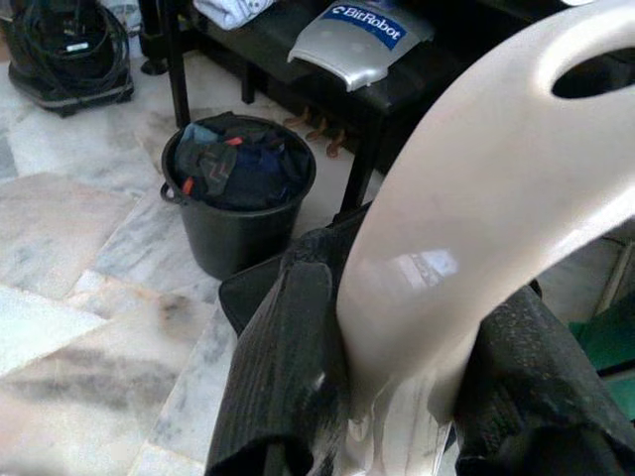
how much deeper in the frame is the surface at (143, 324) than the silver-grey cover at (361, 40)
(Unit: mm)
Answer:
161 millimetres, approximately.
Which is nearest the camera out of the surface at (92, 206) and the surface at (423, 92)?
Answer:
The surface at (423, 92) is closer to the camera.
Report the depth value at the surface at (616, 320). (Unit: mm)
Answer:
816 millimetres, roughly.
